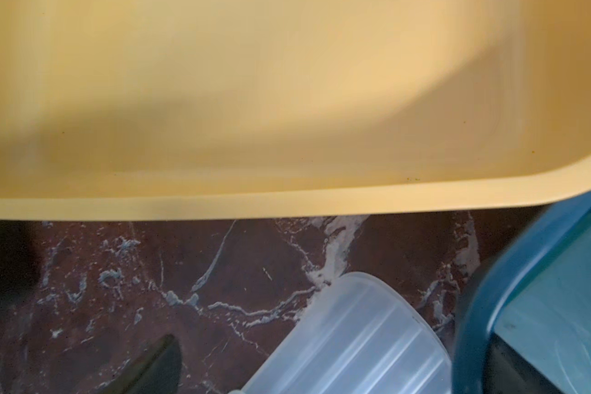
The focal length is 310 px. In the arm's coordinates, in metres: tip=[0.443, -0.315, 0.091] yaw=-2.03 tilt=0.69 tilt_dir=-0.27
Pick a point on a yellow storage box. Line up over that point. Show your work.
Yellow storage box: at (268, 43)
Where the gripper would land: (344, 308)
Error right in the image ≈ -0.045 m
Error up in the image ≈ 0.142 m
Image right, in the arm's axes = (cos(yaw), sin(yaw)) = (cos(-2.03), sin(-2.03)) = (-0.443, -0.896)
Image up, in the arm's axes = (-sin(yaw), cos(yaw)) = (0.896, -0.443)
Move = error right × image right + error up × image up = -0.045 × (-0.443, -0.896) + 0.142 × (0.896, -0.443) = (0.147, -0.023) m
New position = tip + move = (0.443, -0.315) + (0.147, -0.023) = (0.590, -0.338) m
Length of the move = √(0.147² + (-0.023)²) = 0.149 m
Lined up to begin with (within 0.02 m)? 0.149 ≥ 0.02, so no
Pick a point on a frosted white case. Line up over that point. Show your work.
Frosted white case: at (354, 355)
Where the gripper would land: (344, 308)
Error right in the image ≈ 0.004 m
Error up in the image ≈ -0.020 m
Image right, in the arm's axes = (cos(yaw), sin(yaw)) = (cos(-2.03), sin(-2.03)) = (-0.443, -0.896)
Image up, in the arm's axes = (-sin(yaw), cos(yaw)) = (0.896, -0.443)
Move = error right × image right + error up × image up = 0.004 × (-0.443, -0.896) + (-0.020) × (0.896, -0.443) = (-0.020, 0.005) m
New position = tip + move = (0.443, -0.315) + (-0.020, 0.005) = (0.423, -0.310) m
Length of the move = √((-0.020)² + 0.005²) = 0.021 m
Lined up to begin with (within 0.02 m)? 0.021 ≥ 0.02, so no
